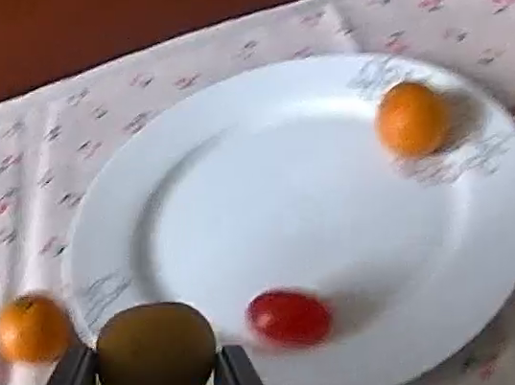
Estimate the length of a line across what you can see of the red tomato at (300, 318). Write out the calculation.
Physical size ≈ 3.0 cm
Endpoints: (247, 318), (332, 318)
Size in the image = 332 − 247 = 85 px
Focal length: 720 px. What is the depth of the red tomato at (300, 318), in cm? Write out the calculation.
Distance from the camera = focal length × physical size ÷ size in the image = 720 × 3.0 ÷ 85 = 25.4 cm
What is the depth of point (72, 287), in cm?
30.2
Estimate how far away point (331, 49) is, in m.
0.39
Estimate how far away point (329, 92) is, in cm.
34.7
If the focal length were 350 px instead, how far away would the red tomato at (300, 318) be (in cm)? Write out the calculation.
Distance from the camera = focal length × physical size ÷ size in the image = 350 × 3.0 ÷ 85 = 12.4 cm
